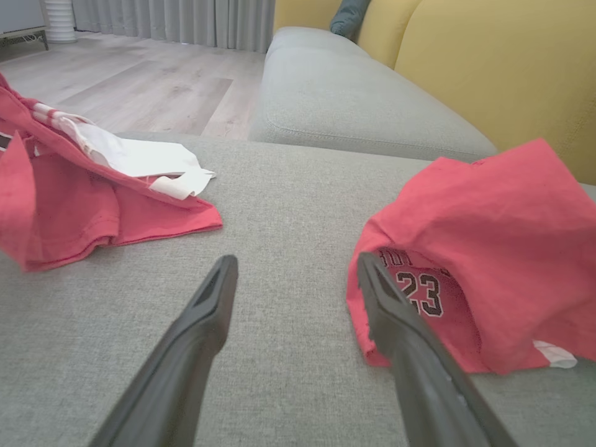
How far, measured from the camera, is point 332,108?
2.180ft

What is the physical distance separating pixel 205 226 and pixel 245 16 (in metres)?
3.72

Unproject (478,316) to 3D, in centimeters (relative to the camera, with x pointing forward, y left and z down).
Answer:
(17.0, -10.4, 5.3)

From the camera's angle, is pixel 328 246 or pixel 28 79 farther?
pixel 28 79

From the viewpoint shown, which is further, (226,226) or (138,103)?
(138,103)

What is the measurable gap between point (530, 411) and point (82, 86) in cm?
223.0

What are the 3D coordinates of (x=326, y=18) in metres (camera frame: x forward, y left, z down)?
(2.373, -0.216, -1.580)

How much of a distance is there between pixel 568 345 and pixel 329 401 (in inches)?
6.32

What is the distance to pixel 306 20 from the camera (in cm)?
242.0

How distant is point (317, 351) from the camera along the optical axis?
17.9 centimetres

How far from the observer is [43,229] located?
0.21m

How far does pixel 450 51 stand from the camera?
3.344 feet

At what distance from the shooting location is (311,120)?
2.049 ft

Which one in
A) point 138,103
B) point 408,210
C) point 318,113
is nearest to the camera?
point 408,210

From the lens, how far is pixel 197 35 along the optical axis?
10.767ft

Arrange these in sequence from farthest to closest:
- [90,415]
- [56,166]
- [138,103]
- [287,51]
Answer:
1. [138,103]
2. [287,51]
3. [56,166]
4. [90,415]

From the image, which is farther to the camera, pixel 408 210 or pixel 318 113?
pixel 318 113

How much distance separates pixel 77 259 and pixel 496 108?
92.2cm

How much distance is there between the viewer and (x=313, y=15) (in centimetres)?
239.0

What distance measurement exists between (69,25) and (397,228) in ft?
11.84

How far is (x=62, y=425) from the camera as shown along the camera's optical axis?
5.37 inches

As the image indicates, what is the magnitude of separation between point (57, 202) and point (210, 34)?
3745mm

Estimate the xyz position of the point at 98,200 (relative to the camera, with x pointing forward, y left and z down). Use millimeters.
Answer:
(225, 150, -17)
